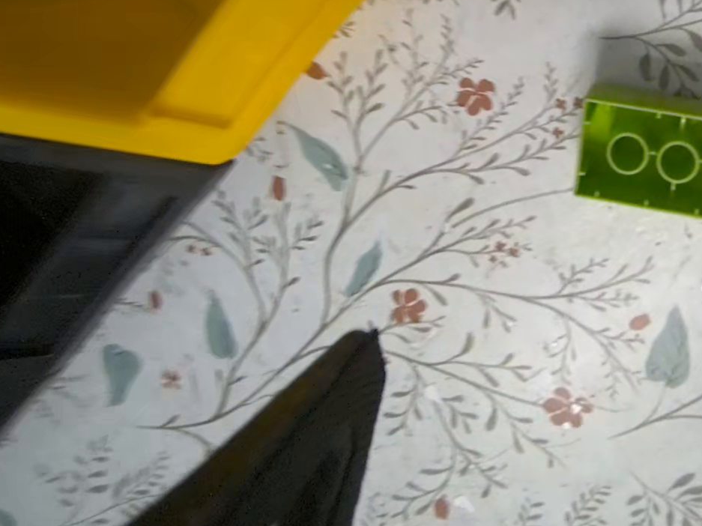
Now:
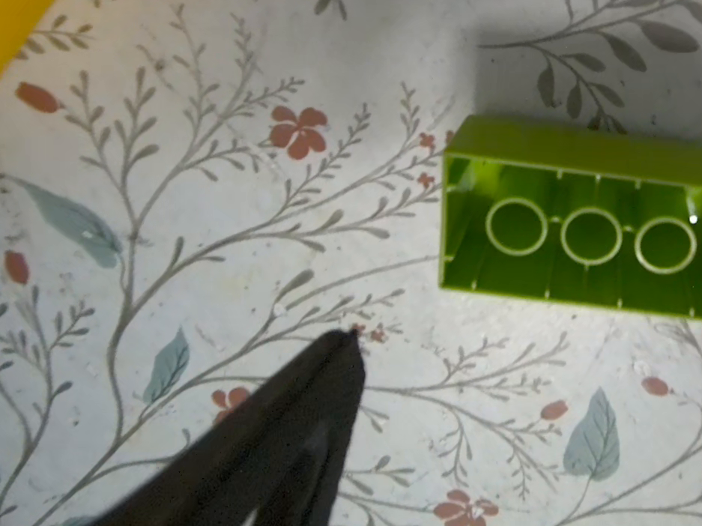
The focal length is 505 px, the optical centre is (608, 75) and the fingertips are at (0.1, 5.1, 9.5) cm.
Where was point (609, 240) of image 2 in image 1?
[690, 166]
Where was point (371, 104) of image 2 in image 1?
[525, 77]
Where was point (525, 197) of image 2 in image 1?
[634, 132]
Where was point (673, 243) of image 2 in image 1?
out of view
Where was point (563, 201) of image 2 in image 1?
[658, 138]
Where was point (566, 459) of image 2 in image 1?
[648, 366]
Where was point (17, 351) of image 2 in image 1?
[267, 251]
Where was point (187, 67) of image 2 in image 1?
[409, 49]
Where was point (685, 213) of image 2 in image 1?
out of view
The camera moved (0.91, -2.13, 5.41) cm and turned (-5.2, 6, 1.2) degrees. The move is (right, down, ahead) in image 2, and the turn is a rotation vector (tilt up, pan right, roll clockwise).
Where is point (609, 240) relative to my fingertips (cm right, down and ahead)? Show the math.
Same point in image 1: (690, 166)
Lens distortion: small
With the camera's turn undone = (690, 166) rotated by (5.2, -6, -1.2) degrees = (637, 117)
Shift in y = 117 - 240 = -123 px
Pixels from centre = 117 - 75 = 42 px
Depth = (focal length * move down - pixels from centre * move ahead) / shift = (505 * (-2.13) - 42 * 5.41) / (-123) = (-1075.65 - 227.22) / (-123) = -1302.87 / (-123) = 10.6 cm
Right of the camera ≈ 0.0 cm
Down from the camera ≈ 3.3 cm
From the fingertips = (right, down, depth) - fingertips = (0.0, 3.3, 10.6) - (0.1, 5.1, 9.5) = (-0.1, -1.8, 1.1) cm
Between the fingers? no
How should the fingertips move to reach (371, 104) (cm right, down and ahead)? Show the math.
Same point in image 1: (525, 77)
Lens distortion: small
With the camera's turn undone = (525, 77) rotated by (5.2, -6, -1.2) degrees = (469, 33)
Shift in x = 469 - 371 = 98 px
Pixels from centre = 469 - 608 = -139 px
Depth = (focal length * move right - pixels from centre * move ahead) / shift = (505 * 0.91 - (-139) * 5.41) / 98 = (459.55 - (-751.99)) / 98 = 1211.54 / 98 = 12.4 cm
Right of the camera = (x - centre x) * depth / focal length = (371 - 608) * 12.4 / 505 = -5.8 cm
Down from the camera = (y - centre y) * depth / focal length = (104 - 75) * 12.4 / 505 = 0.7 cm
From the fingertips = (right, down, depth) - fingertips = (-5.8, 0.7, 12.4) - (0.1, 5.1, 9.5) = (-5.9, -4.4, 2.9) cm
Between the fingers? no
